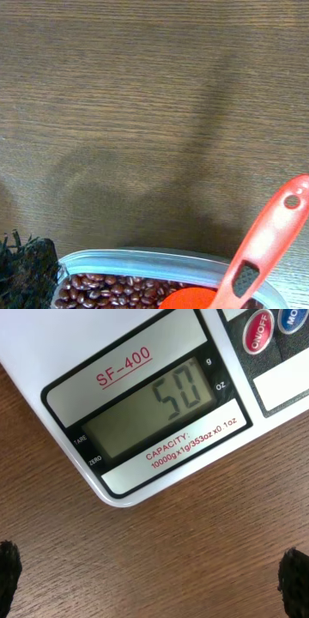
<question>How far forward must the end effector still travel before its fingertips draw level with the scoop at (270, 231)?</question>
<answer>Roughly 0.033 meters</answer>
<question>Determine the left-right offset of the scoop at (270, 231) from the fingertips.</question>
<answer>0.036 meters right</answer>
